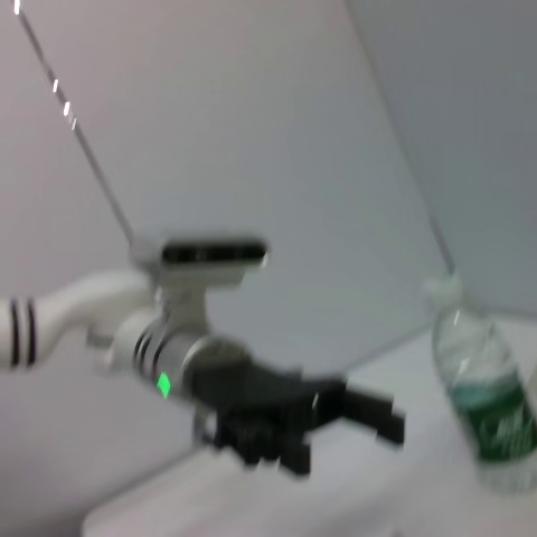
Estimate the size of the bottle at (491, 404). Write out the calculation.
Real size: about 17.8 cm
Opposite edges: (442, 280), (526, 492)
Size in pixels = sqrt((526 - 442)^2 + (492 - 280)^2) = 228 px
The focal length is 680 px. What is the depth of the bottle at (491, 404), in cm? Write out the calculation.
Distance from the camera = focal length * real size / size in pixels = 680 * 17.8 / 228 = 53.1 cm
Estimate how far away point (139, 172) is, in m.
0.858
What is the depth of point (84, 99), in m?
0.831
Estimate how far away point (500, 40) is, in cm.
71.8
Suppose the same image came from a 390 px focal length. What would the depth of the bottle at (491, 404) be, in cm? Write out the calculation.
Distance from the camera = focal length * real size / size in pixels = 390 * 17.8 / 228 = 30.4 cm
